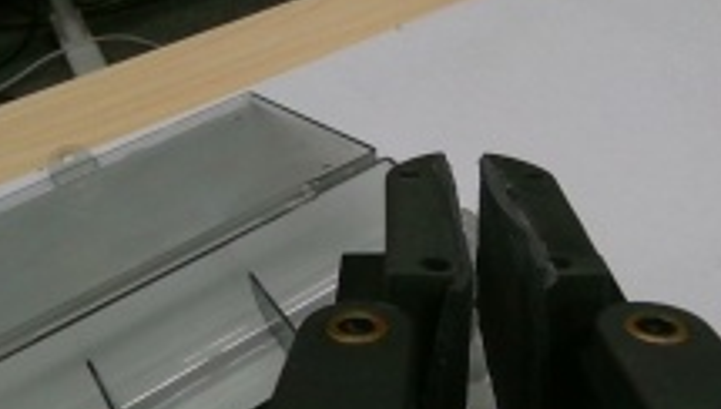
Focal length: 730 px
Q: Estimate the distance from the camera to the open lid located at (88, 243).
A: 30.2cm
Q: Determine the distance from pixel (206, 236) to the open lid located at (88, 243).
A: 8.2cm
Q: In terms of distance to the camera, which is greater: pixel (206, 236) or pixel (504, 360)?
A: pixel (206, 236)
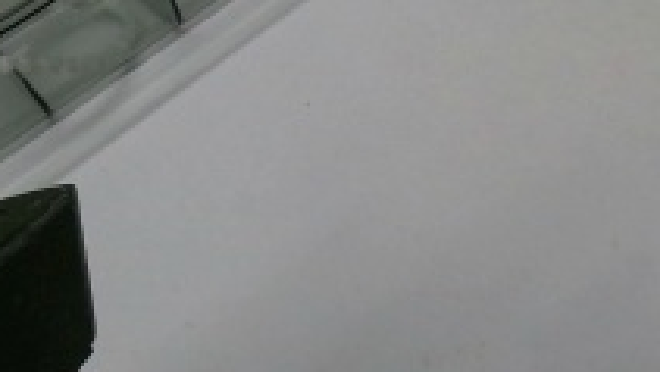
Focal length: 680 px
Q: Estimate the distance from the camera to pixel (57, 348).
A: 8.5cm
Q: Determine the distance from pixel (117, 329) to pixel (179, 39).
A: 12.0cm
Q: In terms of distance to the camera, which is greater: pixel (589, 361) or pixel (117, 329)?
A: pixel (117, 329)
